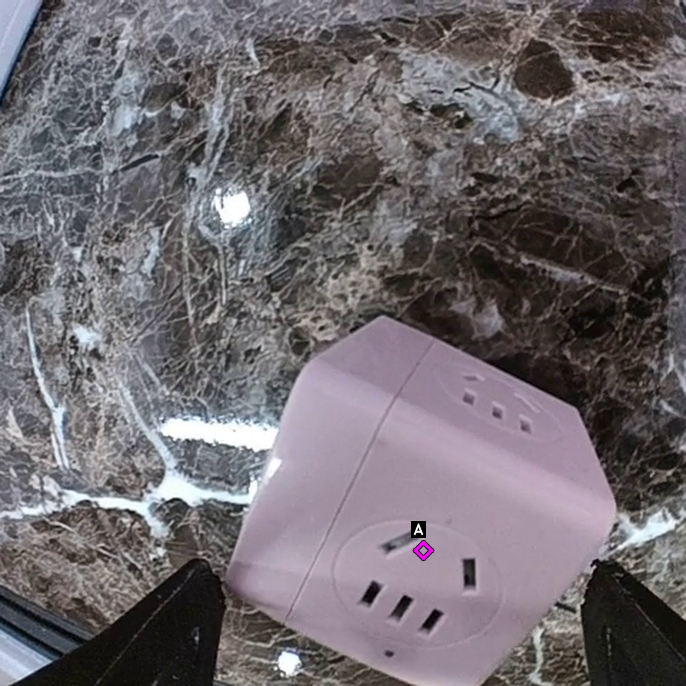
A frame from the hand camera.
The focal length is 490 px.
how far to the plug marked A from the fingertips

2.3 cm

